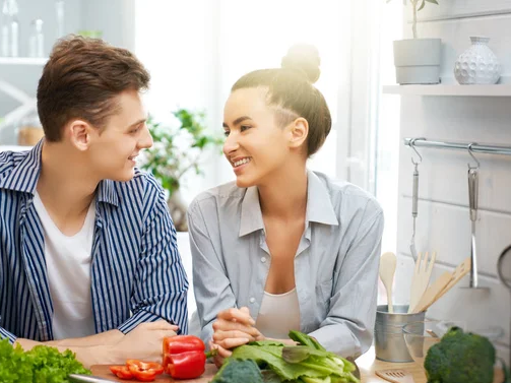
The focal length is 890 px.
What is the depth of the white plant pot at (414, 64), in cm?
238.9
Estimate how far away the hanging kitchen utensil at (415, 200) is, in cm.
251.6
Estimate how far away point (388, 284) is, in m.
2.47
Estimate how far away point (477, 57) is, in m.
2.12
